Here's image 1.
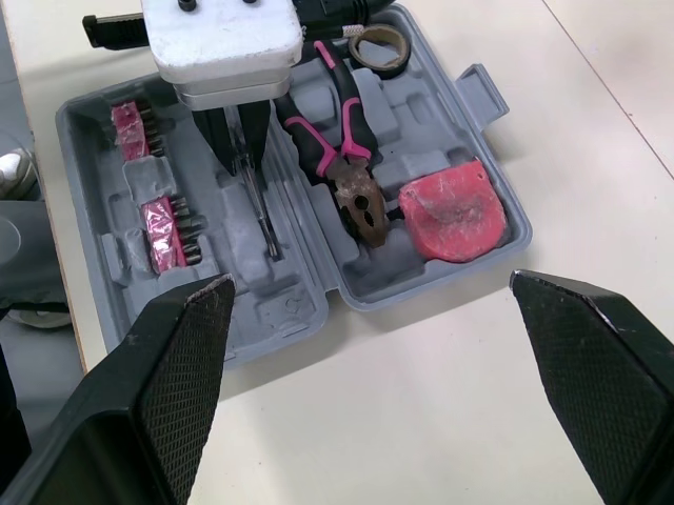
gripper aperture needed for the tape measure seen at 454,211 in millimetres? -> 58 mm.
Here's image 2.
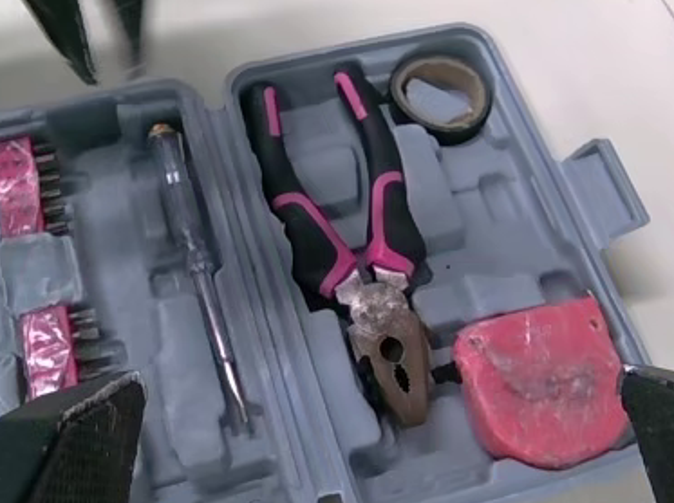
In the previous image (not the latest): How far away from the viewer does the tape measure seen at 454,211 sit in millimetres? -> 241 mm.
